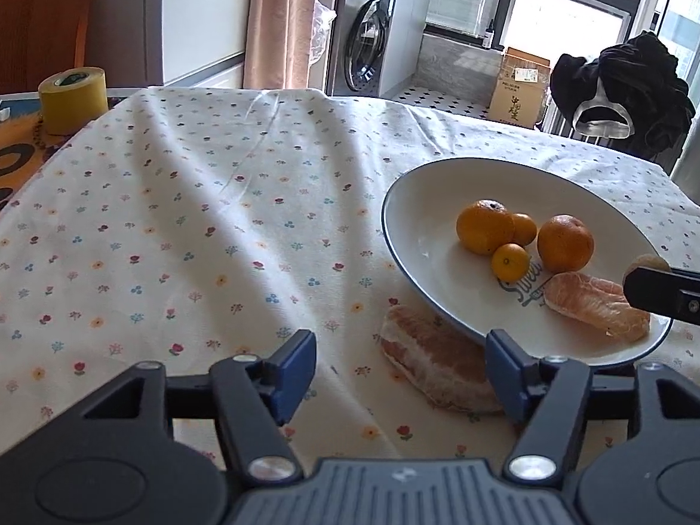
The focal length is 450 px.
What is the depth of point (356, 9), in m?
1.629
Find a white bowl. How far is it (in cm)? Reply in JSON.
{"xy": [425, 202], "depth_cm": 31.5}
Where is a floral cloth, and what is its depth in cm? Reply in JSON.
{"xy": [199, 226], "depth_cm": 27.1}
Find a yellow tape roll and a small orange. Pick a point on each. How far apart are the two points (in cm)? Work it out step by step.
Yellow tape roll: pixel (73, 100), depth ≈ 34.5 cm
Small orange: pixel (485, 224), depth ≈ 29.4 cm
Difference across the image ≈ 41.0 cm
Depth difference = 34.5 - 29.4 = 5.1 cm
Straight-line distance = √(difference across the image² + depth difference²) = √(41.0² + 5.1²) = 41.3 cm
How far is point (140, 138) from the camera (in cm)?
35.3
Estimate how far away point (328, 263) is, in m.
0.284
